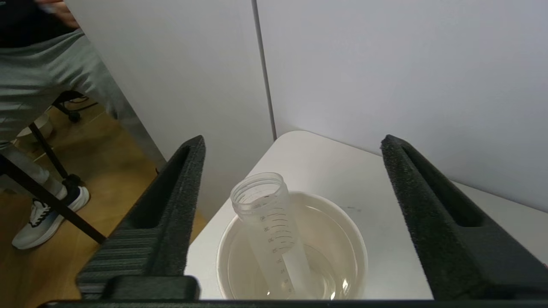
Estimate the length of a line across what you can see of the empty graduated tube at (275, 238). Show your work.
True size: about 3.4 cm
Edges: (251, 247), (298, 231)
Size in pixels = sqrt((298 - 251)^2 + (247 - 231)^2) = 50 px
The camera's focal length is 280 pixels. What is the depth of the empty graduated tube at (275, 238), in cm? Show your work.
Depth = focal length * true size / size in pixels = 280 * 3.4 / 50 = 19.0 cm
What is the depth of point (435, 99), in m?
0.242
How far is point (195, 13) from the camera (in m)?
0.332
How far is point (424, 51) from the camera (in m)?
0.221
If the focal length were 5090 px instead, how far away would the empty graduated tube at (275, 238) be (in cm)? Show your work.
Depth = focal length * true size / size in pixels = 5090 * 3.4 / 50 = 346.1 cm
